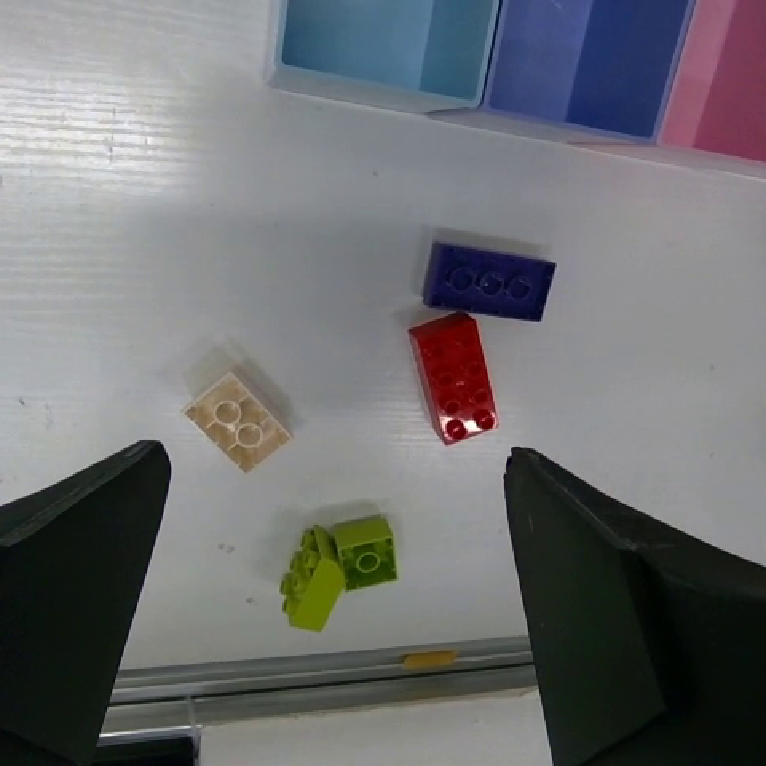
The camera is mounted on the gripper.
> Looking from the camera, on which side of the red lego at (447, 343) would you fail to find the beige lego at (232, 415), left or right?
Right.
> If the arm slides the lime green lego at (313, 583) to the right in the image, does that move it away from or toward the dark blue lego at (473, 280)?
Toward.
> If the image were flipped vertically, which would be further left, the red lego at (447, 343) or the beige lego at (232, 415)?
The beige lego.
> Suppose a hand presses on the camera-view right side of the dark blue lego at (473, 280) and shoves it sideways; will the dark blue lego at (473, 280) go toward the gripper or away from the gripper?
Toward the gripper.
